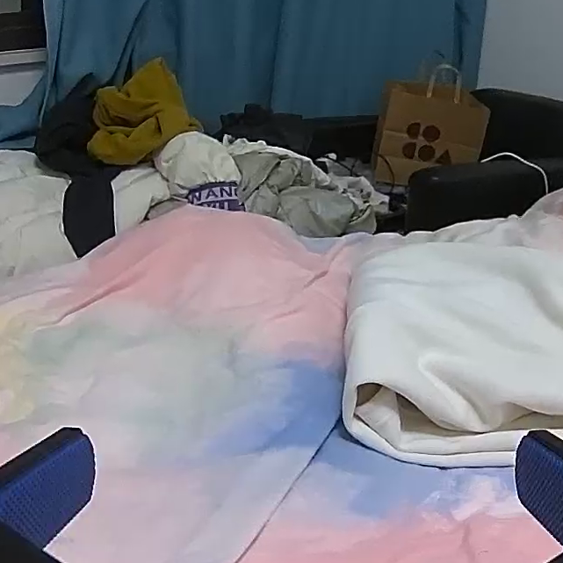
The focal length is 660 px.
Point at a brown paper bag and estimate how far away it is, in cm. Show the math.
Location: (429, 124)
Edges: (375, 140), (483, 105)
Size in the image = √((483 - 375)² + (140 - 105)²) = 114 px
True size ≈ 33.6 cm
Depth = focal length · true size / size in the image = 660 · 33.6 / 114 = 194.5 cm
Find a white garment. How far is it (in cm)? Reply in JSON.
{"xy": [468, 346], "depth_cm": 57.2}
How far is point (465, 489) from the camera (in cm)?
46.4
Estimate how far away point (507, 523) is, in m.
0.43
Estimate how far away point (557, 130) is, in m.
1.76
